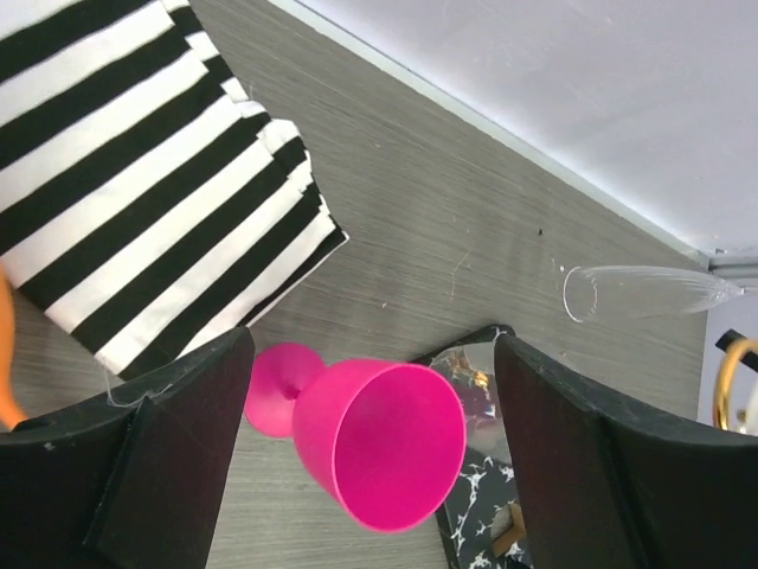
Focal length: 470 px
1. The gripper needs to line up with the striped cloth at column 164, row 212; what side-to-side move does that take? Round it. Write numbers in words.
Left by fifteen centimetres
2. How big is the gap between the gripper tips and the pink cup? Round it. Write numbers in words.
Seventeen centimetres
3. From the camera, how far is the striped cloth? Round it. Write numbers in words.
Thirty-two centimetres
